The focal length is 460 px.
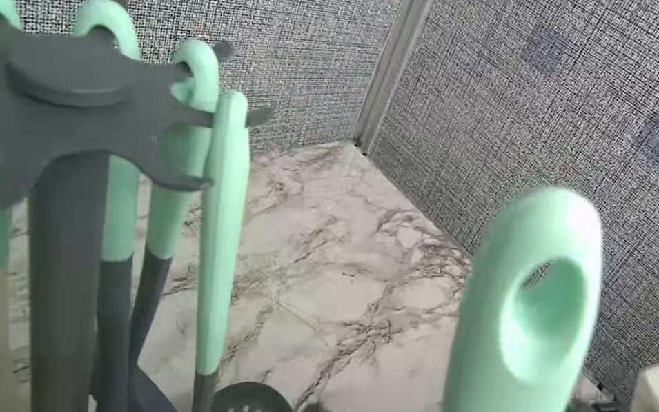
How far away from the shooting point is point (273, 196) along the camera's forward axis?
768mm

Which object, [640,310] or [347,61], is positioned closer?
[640,310]

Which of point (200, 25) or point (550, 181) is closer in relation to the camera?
point (200, 25)

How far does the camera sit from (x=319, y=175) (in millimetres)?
846

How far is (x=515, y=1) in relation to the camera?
704 mm

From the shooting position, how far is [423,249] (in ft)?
2.574

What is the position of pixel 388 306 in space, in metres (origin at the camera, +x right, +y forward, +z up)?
(0.089, 0.671, -0.132)

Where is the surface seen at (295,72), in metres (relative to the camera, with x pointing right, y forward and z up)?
(-0.051, 0.820, 0.218)

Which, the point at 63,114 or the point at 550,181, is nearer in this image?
the point at 63,114

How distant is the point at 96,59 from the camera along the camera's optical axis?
142 mm

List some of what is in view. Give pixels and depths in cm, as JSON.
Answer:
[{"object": "kitchen utensil rack", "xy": [76, 89], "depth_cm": 13.3}]

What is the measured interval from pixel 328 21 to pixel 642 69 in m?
0.509

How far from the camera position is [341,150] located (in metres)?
0.928

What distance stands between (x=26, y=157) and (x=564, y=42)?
72.6 centimetres

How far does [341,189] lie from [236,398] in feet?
1.388

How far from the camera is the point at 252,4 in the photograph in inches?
27.24

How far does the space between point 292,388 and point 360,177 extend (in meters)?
0.420

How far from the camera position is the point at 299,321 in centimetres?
61.3
